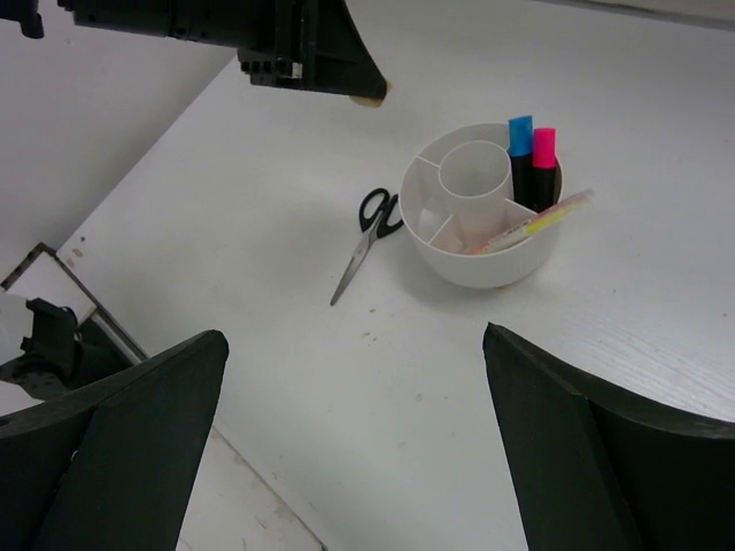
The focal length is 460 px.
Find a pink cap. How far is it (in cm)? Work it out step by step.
Pixel: (544, 137)
Edge pixels: (544, 129), (544, 168)
Apparent size = 168 - 129 = 39 px
Physical size ~ 3.3 cm
Distance from the camera = focal length * physical size / apparent size = 460 * 3.3 / 39 = 38.9 cm
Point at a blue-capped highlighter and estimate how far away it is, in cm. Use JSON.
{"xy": [521, 125], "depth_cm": 40.3}
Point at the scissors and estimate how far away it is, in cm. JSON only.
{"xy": [376, 229], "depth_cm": 54.0}
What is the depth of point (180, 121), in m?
0.770
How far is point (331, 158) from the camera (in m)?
0.617
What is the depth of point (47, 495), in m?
0.068
